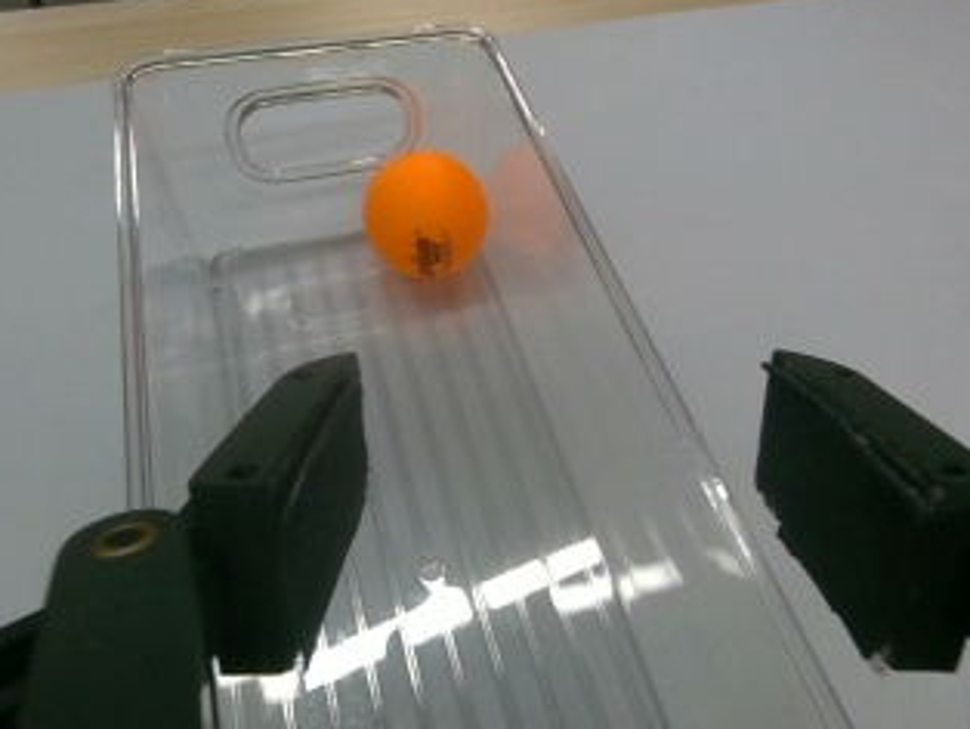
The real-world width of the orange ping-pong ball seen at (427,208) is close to 4 cm.
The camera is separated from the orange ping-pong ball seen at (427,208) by 20 cm.
